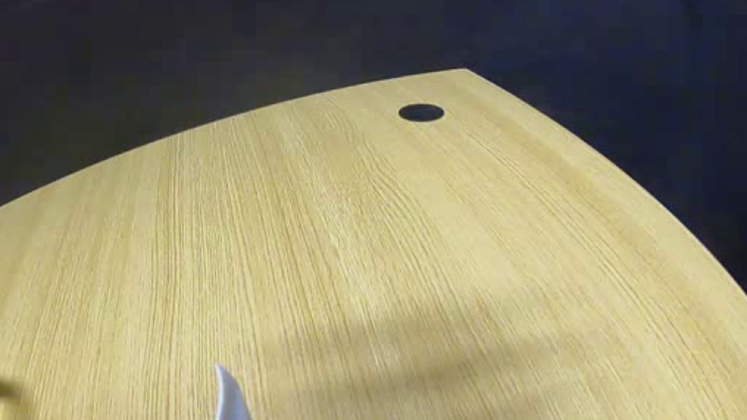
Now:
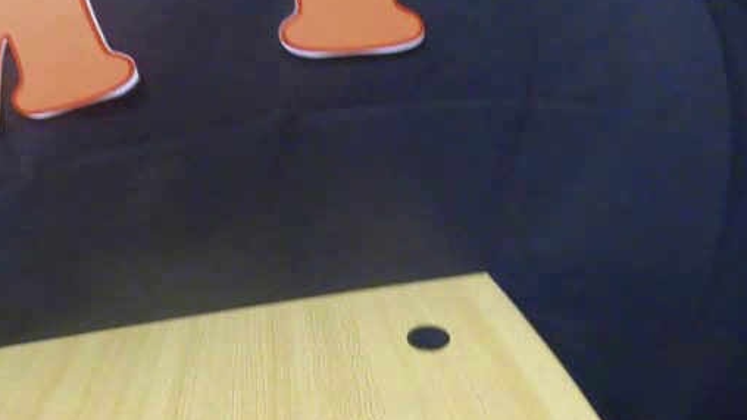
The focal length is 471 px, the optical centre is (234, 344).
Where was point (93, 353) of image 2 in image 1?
[72, 192]
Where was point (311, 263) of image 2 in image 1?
[283, 66]
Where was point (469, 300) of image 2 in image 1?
[458, 88]
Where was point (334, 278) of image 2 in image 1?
[310, 79]
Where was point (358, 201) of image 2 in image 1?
[321, 1]
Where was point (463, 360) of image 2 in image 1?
[460, 133]
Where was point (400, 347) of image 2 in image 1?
[393, 127]
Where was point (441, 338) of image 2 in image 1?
[432, 118]
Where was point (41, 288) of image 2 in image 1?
[8, 139]
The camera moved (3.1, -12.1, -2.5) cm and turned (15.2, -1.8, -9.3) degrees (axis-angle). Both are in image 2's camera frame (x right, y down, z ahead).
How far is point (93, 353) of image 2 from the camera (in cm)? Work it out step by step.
In image 1: (72, 192)
Lens distortion: too large to triangulate
Estimated depth ≈ 68.2 cm
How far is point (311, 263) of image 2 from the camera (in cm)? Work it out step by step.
In image 1: (283, 66)
Lens distortion: too large to triangulate
Estimated depth ≈ 61.7 cm
